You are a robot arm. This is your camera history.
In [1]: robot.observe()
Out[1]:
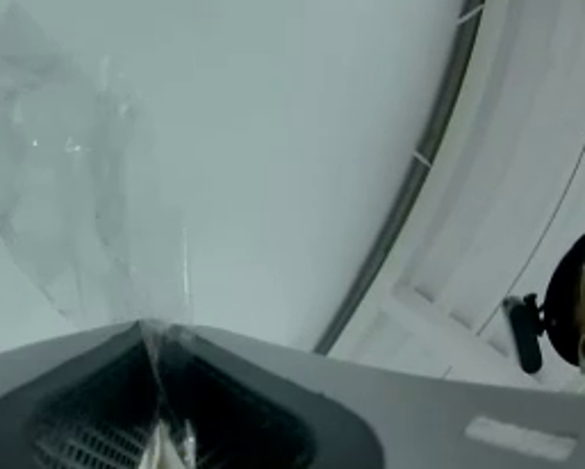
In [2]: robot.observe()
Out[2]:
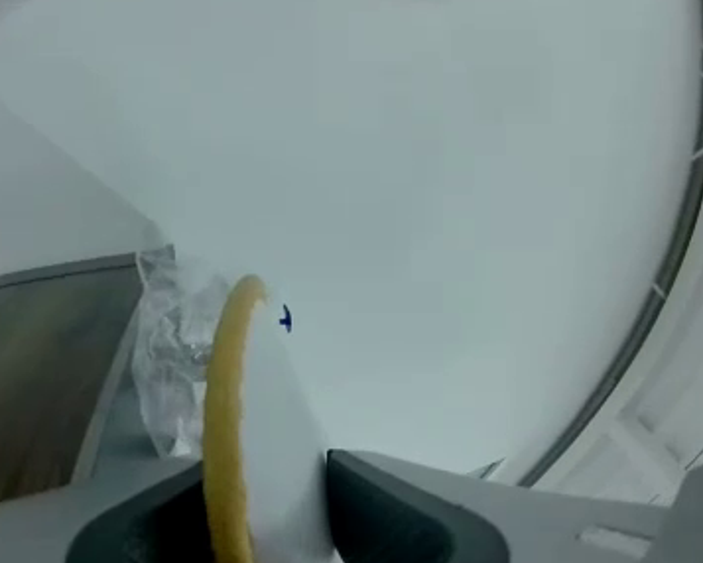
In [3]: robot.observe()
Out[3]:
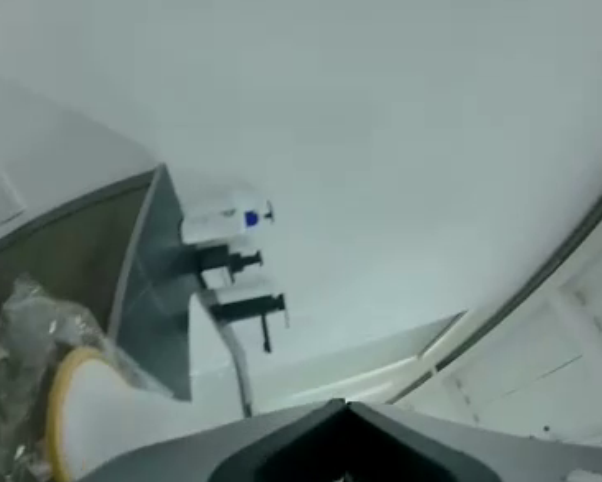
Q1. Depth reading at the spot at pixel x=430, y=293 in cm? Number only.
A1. 98.9

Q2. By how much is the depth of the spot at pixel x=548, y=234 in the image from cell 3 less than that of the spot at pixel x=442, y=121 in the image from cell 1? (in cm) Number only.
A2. 71.7

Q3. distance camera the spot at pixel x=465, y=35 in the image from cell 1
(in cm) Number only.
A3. 143.0

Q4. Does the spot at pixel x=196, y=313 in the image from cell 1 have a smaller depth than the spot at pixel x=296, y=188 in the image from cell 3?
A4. nope

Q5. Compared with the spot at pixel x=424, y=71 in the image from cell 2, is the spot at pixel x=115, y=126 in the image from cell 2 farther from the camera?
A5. nope

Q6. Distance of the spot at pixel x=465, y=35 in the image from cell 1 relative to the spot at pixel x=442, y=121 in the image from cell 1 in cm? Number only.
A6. 40.1

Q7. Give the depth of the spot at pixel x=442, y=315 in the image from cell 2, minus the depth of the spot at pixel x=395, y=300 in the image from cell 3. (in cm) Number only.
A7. -30.1

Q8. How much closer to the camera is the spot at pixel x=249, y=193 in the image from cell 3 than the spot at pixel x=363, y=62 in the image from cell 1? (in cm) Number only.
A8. 39.0

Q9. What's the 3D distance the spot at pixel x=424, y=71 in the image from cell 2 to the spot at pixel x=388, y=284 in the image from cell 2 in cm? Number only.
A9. 35.2

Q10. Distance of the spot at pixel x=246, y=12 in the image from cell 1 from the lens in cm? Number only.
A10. 50.2

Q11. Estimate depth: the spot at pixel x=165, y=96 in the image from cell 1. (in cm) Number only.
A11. 47.0

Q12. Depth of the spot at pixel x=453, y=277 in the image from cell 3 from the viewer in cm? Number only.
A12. 92.9

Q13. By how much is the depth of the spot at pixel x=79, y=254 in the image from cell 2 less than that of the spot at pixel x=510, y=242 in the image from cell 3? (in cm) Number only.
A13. 53.8

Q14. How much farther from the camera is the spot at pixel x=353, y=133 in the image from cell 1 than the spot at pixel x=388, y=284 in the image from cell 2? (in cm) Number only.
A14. 49.4

